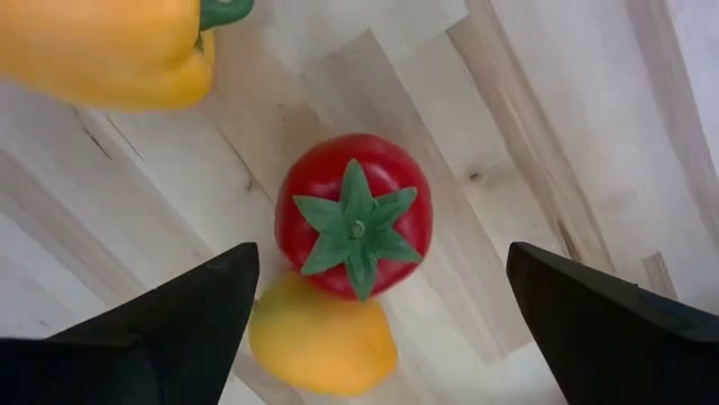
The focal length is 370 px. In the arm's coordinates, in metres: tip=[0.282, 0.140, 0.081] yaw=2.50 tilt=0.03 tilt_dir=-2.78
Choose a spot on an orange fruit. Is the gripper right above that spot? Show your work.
Orange fruit: at (320, 336)
Spot straight below the gripper: (385, 222)
Error right in the picture: about -0.027 m
Error up in the picture: about -0.060 m
Picture right, in the arm's axes = (cos(yaw), sin(yaw)) = (cos(2.50), sin(2.50)) = (-0.801, 0.598)
Picture up, in the arm's axes = (-sin(yaw), cos(yaw)) = (-0.598, -0.801)
Move = error right * picture right + error up * picture up = -0.027 * (-0.801, 0.598) + (-0.060) * (-0.598, -0.801) = (0.058, 0.032) m
Target = tip + move = (0.282, 0.140) + (0.058, 0.032) = (0.340, 0.172) m
Length of the move = sqrt(0.058^2 + 0.032^2) = 0.066 m
Lined up (within 0.02 m)? 0.066 >= 0.02, so no
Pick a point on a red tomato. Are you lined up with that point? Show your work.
Red tomato: at (354, 216)
Spot straight below the gripper: (385, 222)
Error right in the picture: about -0.011 m
Error up in the picture: about 0.002 m
Picture right, in the arm's axes = (cos(yaw), sin(yaw)) = (cos(2.50), sin(2.50)) = (-0.801, 0.598)
Picture up, in the arm's axes = (-sin(yaw), cos(yaw)) = (-0.598, -0.801)
Move = error right * picture right + error up * picture up = -0.011 * (-0.801, 0.598) + 0.002 * (-0.598, -0.801) = (0.008, -0.008) m
Target = tip + move = (0.282, 0.140) + (0.008, -0.008) = (0.290, 0.132) m
Length of the move = sqrt(0.008^2 + (-0.008)^2) = 0.011 m
Lined up (within 0.02 m)? 0.011 < 0.02, so yes
